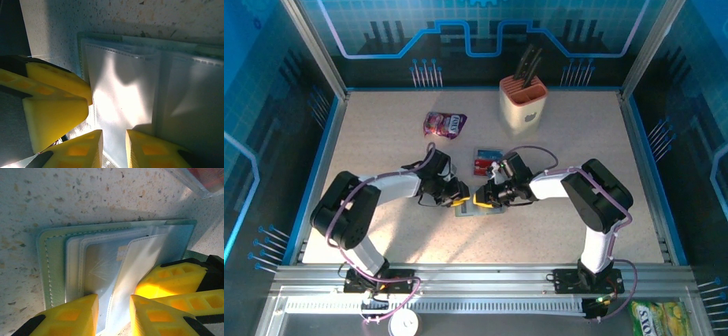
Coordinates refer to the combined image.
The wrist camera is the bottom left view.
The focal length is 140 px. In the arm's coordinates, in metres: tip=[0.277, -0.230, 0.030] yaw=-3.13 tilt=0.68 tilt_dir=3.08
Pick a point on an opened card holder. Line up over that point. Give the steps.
Opened card holder: at (56, 262)
Going straight down, the gripper lands at: (105, 293)
Gap right in the image ≈ -0.028 m
Gap up in the image ≈ 0.037 m
Image right, in the arm's axes = (cos(yaw), sin(yaw)) = (cos(-3.13), sin(-3.13)) = (-1.000, -0.012)
Image up, in the arm's axes = (-sin(yaw), cos(yaw)) = (0.012, -1.000)
Move = gap right × image right + gap up × image up = -0.028 × (-1.000, -0.012) + 0.037 × (0.012, -1.000) = (0.028, -0.037) m
New position = tip + move = (0.277, -0.230) + (0.028, -0.037) = (0.305, -0.267) m
Distance to move = √(0.028² + (-0.037)²) = 0.046 m
Lined up to begin with (within 0.02 m)? 0.046 ≥ 0.02, so no
